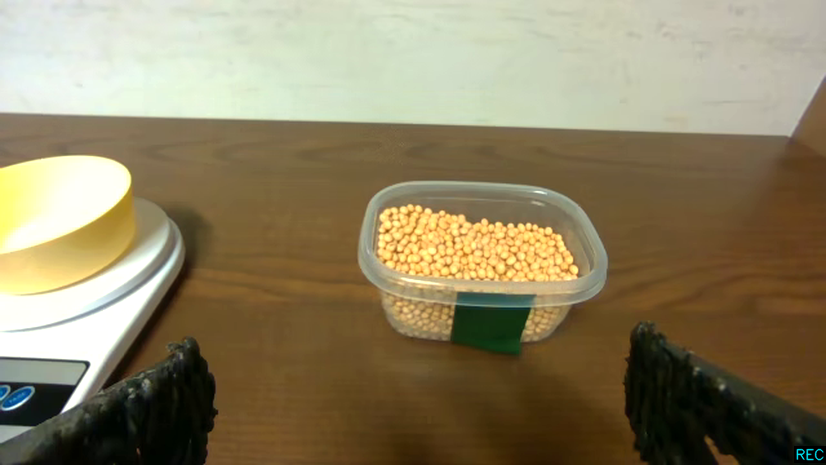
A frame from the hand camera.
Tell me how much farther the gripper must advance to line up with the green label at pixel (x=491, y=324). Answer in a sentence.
In the pointing direction, the distance still to close between the jaws and the green label at pixel (x=491, y=324) is 0.151 meters.

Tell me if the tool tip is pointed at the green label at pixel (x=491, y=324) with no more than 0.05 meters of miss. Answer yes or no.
no

